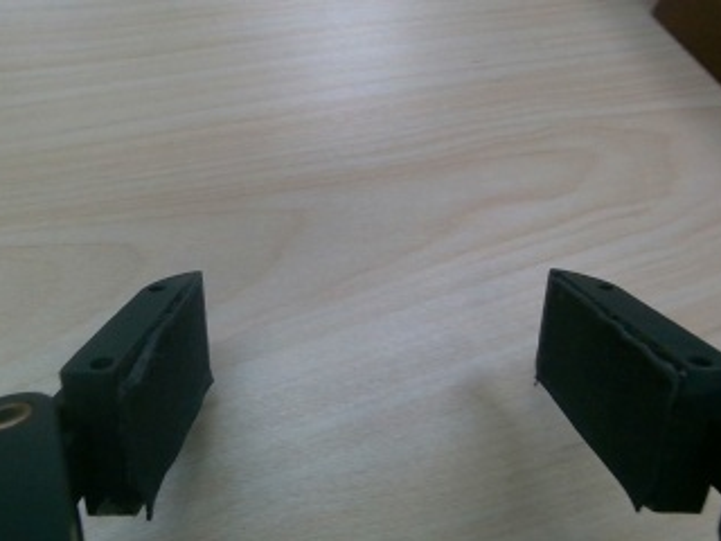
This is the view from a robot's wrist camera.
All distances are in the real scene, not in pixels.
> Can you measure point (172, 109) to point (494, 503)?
0.138 meters.
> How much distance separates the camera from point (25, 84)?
0.145 meters.
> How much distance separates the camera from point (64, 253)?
0.119 meters.
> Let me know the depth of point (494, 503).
0.105 meters.
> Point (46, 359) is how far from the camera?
0.105 meters.
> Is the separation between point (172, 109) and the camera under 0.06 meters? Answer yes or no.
No.
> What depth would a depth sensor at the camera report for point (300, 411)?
0.108 meters.
